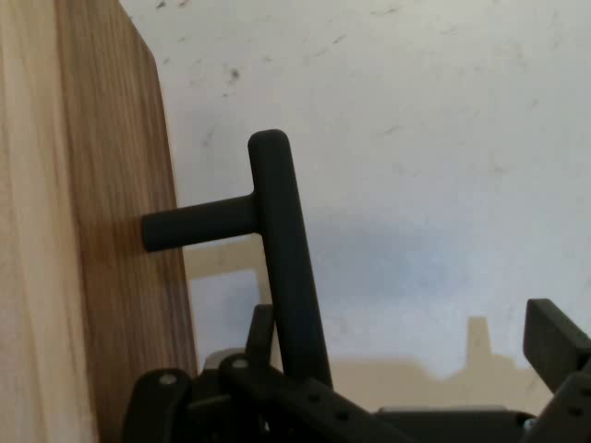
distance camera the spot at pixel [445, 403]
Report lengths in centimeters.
23.7 centimeters or so.

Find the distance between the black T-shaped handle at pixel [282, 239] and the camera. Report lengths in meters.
Somewhere near 0.168 meters.

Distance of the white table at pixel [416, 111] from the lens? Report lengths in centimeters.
I'd estimate 26.5 centimeters.

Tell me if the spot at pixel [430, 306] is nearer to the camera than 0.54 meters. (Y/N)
Y.

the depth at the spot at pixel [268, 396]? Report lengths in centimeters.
I'd say 11.6 centimeters.

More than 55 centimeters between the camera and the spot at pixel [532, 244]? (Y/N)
N.

